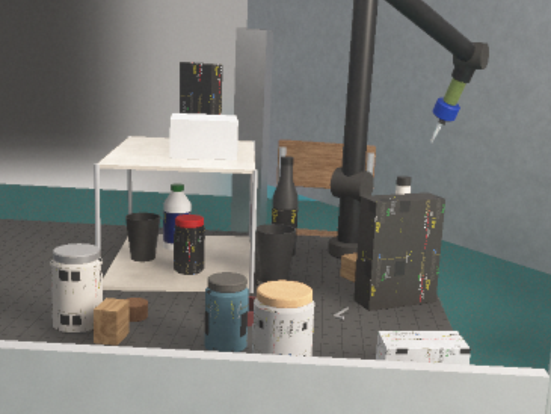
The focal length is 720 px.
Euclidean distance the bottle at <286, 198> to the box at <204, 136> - 28 cm.
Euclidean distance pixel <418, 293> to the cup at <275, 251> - 30 cm.
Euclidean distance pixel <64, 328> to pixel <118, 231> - 65 cm.
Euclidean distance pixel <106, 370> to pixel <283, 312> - 27 cm.
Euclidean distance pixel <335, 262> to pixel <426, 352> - 63 cm.
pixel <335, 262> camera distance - 166 cm.
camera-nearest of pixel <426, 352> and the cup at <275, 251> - Pixel <426, 352>.
